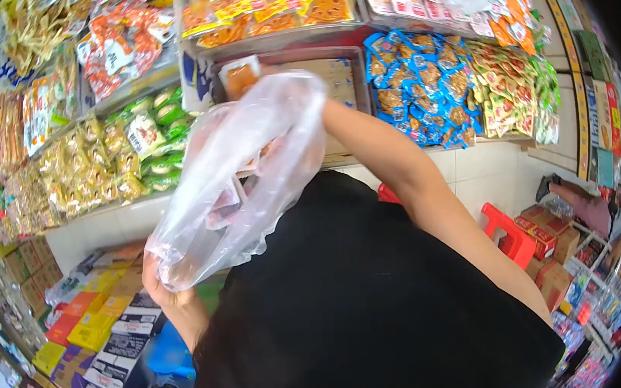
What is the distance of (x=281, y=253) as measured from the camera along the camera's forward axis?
1.914 metres

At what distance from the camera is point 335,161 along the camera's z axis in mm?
494

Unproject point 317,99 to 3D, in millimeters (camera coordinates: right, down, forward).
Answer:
(10, -108, 255)

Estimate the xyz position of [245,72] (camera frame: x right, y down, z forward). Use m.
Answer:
(-0.113, -0.224, 0.378)

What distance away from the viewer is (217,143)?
21.9cm

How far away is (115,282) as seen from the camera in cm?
94.6

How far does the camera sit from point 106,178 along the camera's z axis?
413mm

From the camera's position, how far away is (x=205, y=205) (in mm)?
203

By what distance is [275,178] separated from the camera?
0.254m

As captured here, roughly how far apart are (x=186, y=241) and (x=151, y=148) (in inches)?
14.13

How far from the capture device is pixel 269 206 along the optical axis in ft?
0.817

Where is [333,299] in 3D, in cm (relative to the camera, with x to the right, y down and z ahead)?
(21.9, 94.7, 197.6)

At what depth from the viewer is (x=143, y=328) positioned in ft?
1.923
